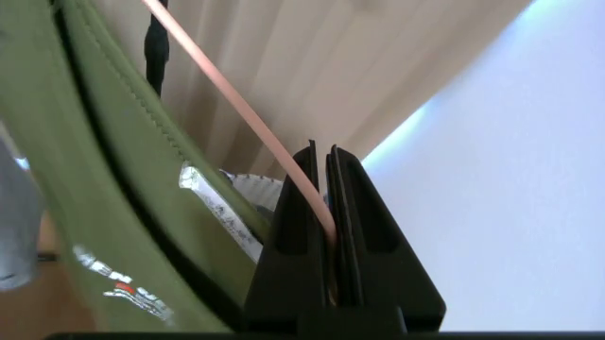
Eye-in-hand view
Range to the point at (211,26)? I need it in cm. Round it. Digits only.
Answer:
70
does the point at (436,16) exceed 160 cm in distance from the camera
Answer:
no
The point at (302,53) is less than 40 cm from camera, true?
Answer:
no
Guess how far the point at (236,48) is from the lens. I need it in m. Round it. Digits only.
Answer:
0.77
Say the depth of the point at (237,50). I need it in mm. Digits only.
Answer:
781
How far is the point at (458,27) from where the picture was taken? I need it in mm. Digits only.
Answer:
779
